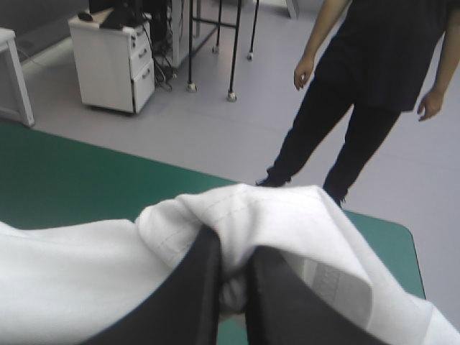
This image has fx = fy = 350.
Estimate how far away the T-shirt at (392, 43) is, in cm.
113.8
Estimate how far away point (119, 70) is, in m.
2.353
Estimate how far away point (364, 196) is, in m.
2.041
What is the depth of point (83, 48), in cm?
231.0
